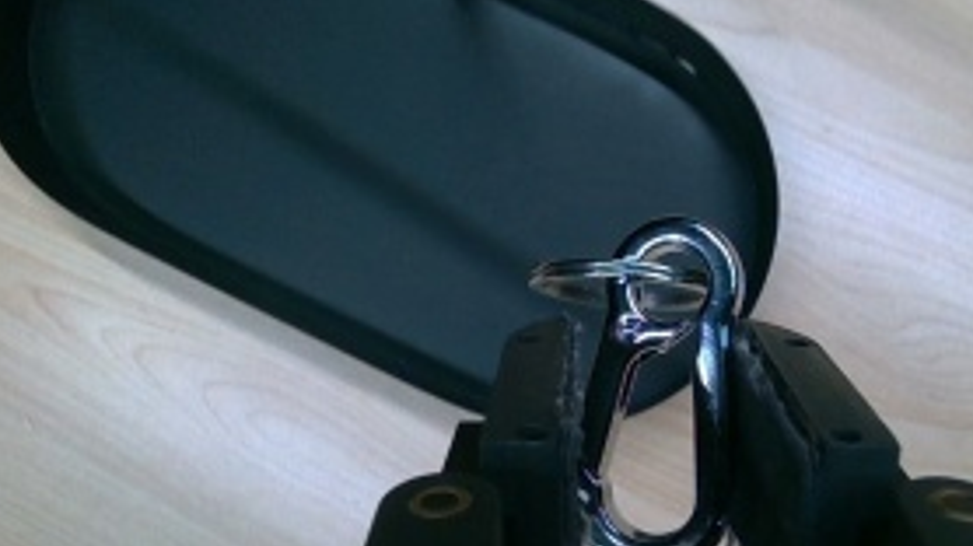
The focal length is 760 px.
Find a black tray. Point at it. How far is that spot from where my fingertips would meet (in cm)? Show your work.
Where the fingertips would meet: pixel (654, 400), depth ≈ 11.2 cm
Black tray: pixel (362, 120), depth ≈ 28.7 cm
Forward = object depth − fingertip depth = 28.7 − 11.2 = 17.5 cm
Right of the fingertips ≈ -9.6 cm
Down from the fingertips ≈ -9.6 cm
Total distance = √(forward² + right² + down²) = √(17.5² + (-9.6)² + (-9.6)²) = 22.1 cm
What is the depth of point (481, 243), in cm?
28.7
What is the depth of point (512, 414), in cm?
8.2
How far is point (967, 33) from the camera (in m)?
0.289
